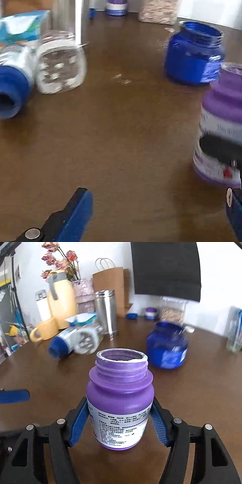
Which is nearest the camera out of the steel tumbler seen at (x=73, y=4) and the spot at pixel (x=22, y=78)? The spot at pixel (x=22, y=78)
I'd like the distance from the camera to the brown table seen at (x=125, y=139). I need it in mm. 229 mm
Which of the blue jar seen at (x=195, y=59) or the blue-capped bottle seen at (x=9, y=84) is the shorter distance from the camera? The blue-capped bottle
I want to know how far the spot at pixel (x=113, y=145) is from the camera. I need it in mm. 224 mm
